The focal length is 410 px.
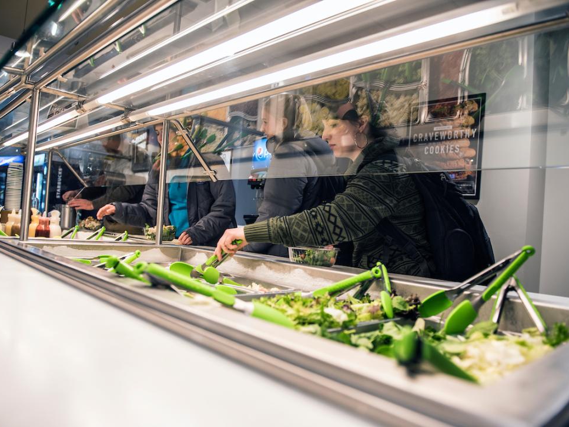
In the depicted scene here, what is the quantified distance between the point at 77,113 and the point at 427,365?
6.43ft

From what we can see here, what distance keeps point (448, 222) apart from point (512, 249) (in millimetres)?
1573

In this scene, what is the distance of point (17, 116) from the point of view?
2.57 metres

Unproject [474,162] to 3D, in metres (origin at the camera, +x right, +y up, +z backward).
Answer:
(0.48, 0.13, -1.04)

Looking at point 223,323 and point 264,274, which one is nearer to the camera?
point 223,323

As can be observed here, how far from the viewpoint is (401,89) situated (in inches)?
45.4

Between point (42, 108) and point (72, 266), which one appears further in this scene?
point (42, 108)

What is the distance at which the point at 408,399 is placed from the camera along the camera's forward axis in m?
0.36

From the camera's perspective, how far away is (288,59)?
3.48 feet

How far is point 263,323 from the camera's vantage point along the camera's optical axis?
22.4 inches

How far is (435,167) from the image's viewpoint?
1.12 meters

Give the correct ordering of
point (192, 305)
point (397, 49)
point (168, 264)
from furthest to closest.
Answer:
point (168, 264)
point (397, 49)
point (192, 305)

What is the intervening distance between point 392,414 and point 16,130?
337 cm

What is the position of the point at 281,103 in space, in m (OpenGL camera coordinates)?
(-0.01, 0.38, -1.43)

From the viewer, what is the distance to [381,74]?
1141 mm

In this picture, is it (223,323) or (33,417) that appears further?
(223,323)

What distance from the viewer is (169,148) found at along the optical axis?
6.60ft

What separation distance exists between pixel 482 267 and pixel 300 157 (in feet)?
4.02

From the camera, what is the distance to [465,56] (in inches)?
39.3

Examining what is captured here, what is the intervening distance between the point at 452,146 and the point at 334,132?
0.44m

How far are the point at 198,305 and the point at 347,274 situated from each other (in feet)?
2.12

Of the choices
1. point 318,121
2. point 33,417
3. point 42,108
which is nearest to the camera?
point 33,417

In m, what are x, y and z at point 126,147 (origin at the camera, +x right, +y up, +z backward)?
(-0.95, 0.39, -2.43)
